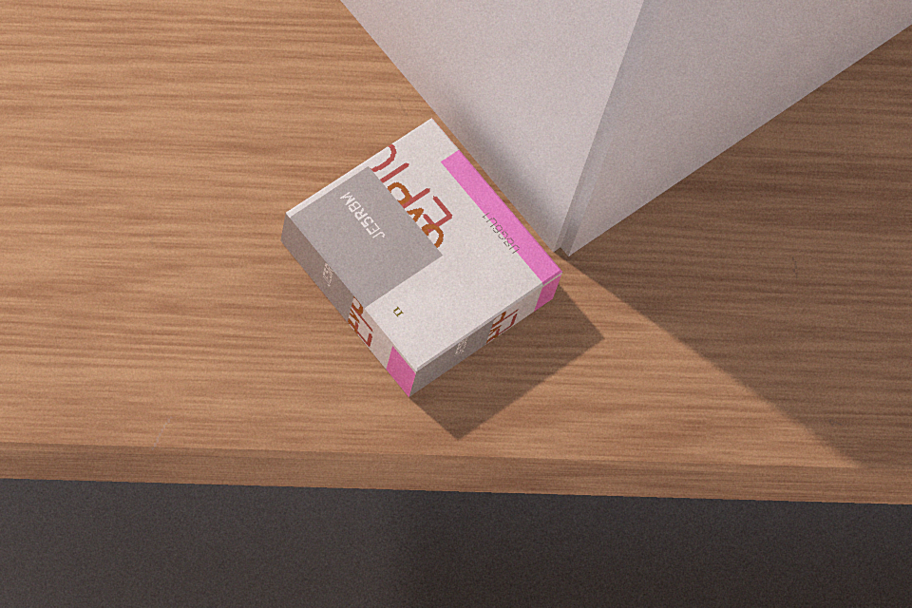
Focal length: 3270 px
Between the point at [546, 28] and the box at [420, 256], what's the distance? (Unit: cm) No need to be exact.
Approx. 10 centimeters
depth from camera for the point at [71, 354]
(Unit: cm) No need to be exact.
Approx. 112 centimeters
Find the distance between the box at [420, 256] and the camera. (Unit: cm) No need to be exact.
Approx. 112 centimeters
Quick one: depth of the point at [546, 28]? (Unit: cm) No need to be exact.
Approx. 106 centimeters
